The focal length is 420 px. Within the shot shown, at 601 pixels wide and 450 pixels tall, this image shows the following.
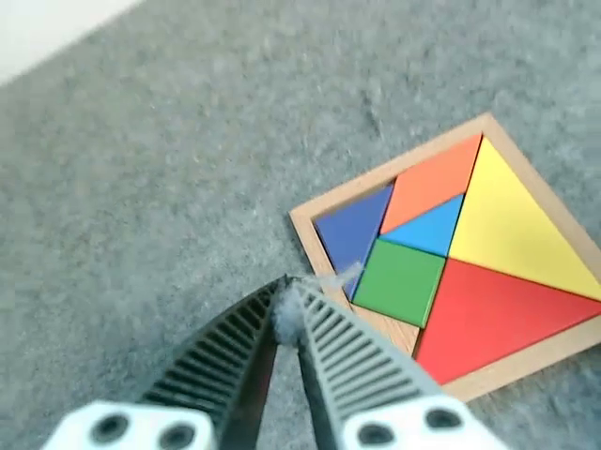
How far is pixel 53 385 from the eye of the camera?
24.2cm

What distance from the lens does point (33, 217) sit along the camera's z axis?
0.30m

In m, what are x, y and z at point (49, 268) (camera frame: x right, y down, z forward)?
(-0.162, 0.029, 0.275)

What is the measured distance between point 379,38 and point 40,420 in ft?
1.00

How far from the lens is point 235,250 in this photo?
9.63 inches

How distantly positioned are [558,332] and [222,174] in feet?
0.65

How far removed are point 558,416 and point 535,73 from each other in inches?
6.97

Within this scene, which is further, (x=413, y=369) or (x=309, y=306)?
(x=309, y=306)

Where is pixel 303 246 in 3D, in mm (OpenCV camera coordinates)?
(2, 12, 225)

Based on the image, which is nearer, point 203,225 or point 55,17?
point 203,225

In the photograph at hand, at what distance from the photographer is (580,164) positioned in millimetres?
212

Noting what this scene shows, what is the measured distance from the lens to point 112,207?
0.28 metres

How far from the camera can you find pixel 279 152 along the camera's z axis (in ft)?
0.86

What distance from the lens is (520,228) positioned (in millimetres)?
200

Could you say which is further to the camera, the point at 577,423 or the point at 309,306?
the point at 577,423

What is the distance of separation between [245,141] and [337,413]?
0.22 meters

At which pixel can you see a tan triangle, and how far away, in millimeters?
[395,327], 198 millimeters

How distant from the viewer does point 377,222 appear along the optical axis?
0.22m
